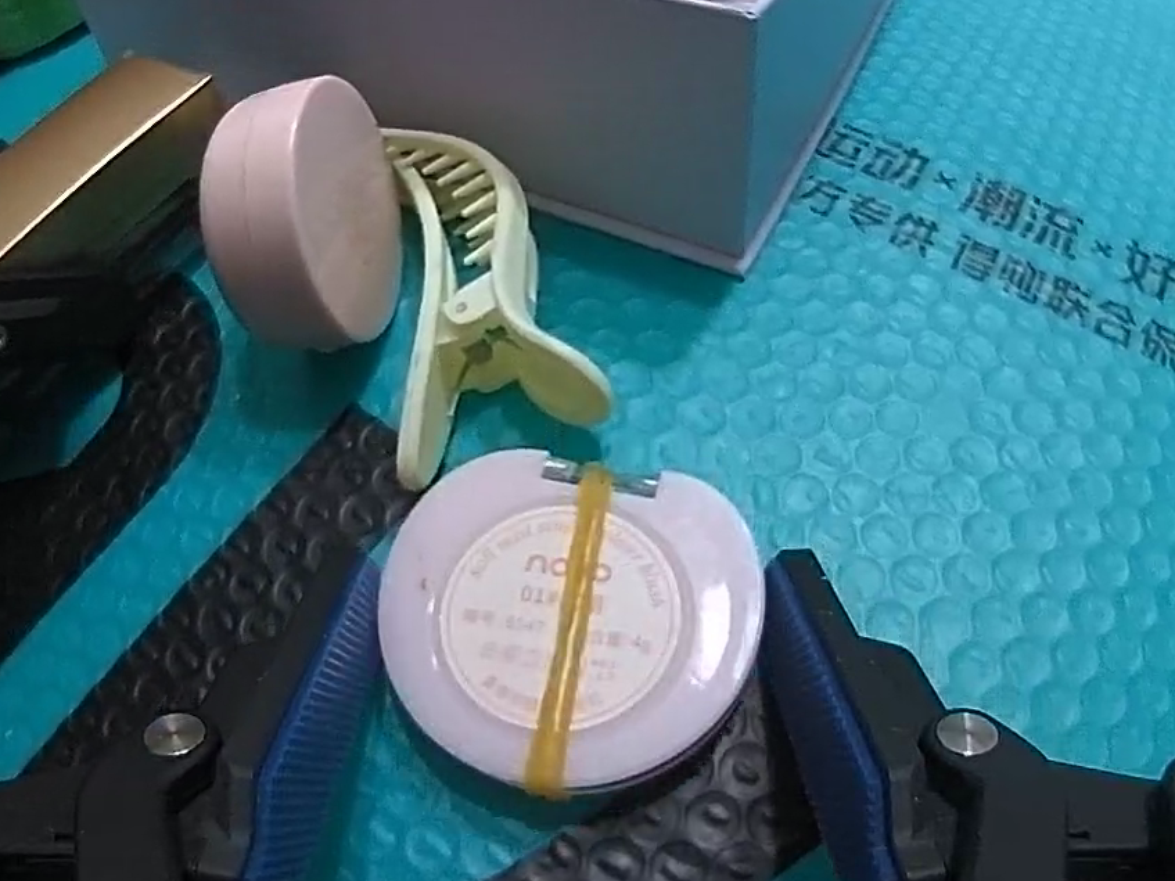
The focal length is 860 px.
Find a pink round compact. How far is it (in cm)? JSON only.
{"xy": [299, 215], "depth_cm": 13.0}
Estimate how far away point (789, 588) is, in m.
0.106
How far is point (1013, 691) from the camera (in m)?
0.111
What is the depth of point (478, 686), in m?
0.108
